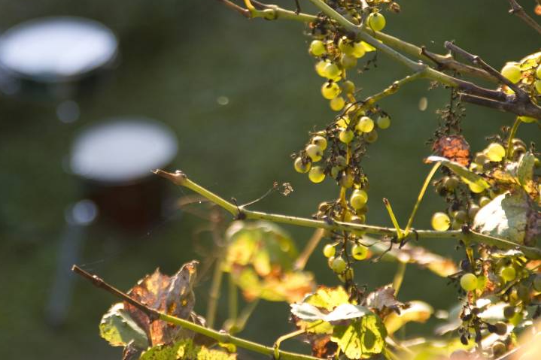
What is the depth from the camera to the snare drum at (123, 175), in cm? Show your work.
Edges: (123, 119), (123, 230)
Real span parallel to the image plane ~ 23.3 cm
Apparent span = 230 - 119 = 111 px
Focal length ~ 3200 px
Distance = focal length * real span / apparent span = 3200 * 23.3 / 111 = 671.7 cm
